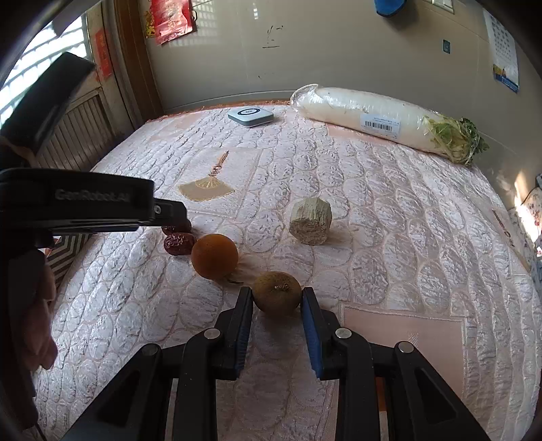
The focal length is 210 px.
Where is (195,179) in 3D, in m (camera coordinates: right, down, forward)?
(-0.092, -0.074, 0.234)

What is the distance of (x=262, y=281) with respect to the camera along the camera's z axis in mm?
115

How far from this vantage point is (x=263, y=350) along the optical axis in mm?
114

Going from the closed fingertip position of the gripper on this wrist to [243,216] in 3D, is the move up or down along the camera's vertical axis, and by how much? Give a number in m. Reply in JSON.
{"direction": "up", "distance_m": 0.058}

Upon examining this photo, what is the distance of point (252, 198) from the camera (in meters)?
0.200

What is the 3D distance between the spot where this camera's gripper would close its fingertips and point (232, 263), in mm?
35

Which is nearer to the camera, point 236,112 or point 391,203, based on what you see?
point 391,203

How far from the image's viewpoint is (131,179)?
0.074 metres

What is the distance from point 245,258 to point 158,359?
0.341 ft

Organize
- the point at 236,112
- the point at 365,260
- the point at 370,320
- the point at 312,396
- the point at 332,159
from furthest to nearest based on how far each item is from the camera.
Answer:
1. the point at 236,112
2. the point at 332,159
3. the point at 365,260
4. the point at 370,320
5. the point at 312,396

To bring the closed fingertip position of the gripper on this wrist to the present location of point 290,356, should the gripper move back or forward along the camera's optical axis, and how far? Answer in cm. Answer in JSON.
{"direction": "back", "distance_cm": 1.9}

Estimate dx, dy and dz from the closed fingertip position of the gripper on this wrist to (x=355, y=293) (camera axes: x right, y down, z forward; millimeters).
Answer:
(55, -2, 0)

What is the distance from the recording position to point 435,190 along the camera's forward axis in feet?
0.601

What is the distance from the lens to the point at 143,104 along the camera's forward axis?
547 millimetres

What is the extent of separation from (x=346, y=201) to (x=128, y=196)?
0.571ft

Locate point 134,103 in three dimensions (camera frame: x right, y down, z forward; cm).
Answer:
(-50.4, -50.2, 51.5)

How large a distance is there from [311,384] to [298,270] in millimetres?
78

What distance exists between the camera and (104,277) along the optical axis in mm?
156

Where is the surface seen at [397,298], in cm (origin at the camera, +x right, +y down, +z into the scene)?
(8.6, 4.0, 12.2)

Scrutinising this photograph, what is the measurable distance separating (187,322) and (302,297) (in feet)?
0.263

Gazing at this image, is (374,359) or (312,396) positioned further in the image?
(312,396)

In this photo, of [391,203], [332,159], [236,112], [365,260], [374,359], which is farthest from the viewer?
[236,112]

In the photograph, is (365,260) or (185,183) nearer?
(365,260)

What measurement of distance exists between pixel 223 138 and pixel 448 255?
33.8 cm

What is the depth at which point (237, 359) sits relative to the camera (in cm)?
6.9

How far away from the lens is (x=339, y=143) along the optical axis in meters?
0.258

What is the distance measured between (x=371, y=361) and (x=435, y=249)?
13.9 cm
